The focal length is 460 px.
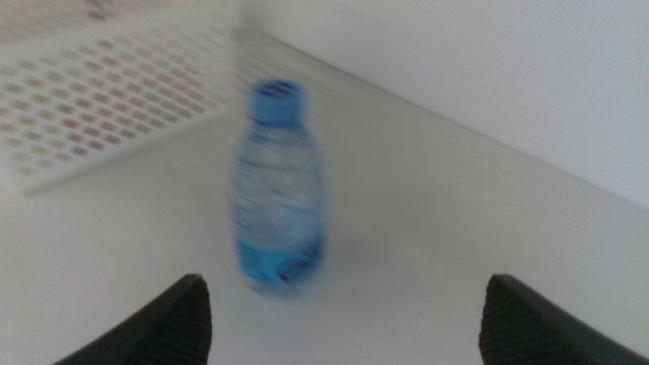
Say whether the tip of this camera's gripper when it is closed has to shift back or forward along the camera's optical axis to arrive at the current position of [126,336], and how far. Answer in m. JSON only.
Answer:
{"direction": "back", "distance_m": 0.035}

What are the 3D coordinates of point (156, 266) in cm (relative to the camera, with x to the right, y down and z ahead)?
(-13.4, 6.7, 36.8)

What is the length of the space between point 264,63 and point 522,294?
58.0 cm

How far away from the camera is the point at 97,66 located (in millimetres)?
401

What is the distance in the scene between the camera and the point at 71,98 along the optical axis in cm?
40.1

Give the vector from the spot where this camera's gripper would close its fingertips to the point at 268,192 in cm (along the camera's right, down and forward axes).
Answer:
(-4.0, -2.5, 15.5)

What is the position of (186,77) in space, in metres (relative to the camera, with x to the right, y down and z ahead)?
(-0.143, -0.107, 0.474)

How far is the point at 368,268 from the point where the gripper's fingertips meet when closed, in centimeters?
25.2

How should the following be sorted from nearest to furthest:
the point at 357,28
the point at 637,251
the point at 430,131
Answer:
the point at 637,251
the point at 430,131
the point at 357,28

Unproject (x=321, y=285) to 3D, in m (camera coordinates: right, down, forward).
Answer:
(-0.002, 0.080, 0.354)

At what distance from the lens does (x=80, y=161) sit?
0.440 metres

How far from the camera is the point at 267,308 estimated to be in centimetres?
33.8

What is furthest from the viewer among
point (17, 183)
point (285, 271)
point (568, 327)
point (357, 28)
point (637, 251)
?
point (357, 28)

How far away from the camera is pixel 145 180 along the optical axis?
0.446 m

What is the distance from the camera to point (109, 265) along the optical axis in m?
0.368

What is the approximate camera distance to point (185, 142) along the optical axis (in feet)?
1.620

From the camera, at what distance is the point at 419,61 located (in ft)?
1.814

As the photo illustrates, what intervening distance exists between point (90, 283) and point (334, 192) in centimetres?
21.5

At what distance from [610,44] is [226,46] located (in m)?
0.363

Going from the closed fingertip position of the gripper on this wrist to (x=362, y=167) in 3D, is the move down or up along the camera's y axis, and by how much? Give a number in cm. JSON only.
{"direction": "up", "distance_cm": 4.6}

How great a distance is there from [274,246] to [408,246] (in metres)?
0.136

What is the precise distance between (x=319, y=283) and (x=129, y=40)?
27.1 centimetres

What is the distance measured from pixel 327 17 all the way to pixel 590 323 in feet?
1.585

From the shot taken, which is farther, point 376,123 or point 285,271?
point 376,123

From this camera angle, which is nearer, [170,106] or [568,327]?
[568,327]

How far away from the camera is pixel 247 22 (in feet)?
2.487

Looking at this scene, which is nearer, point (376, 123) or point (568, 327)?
point (568, 327)
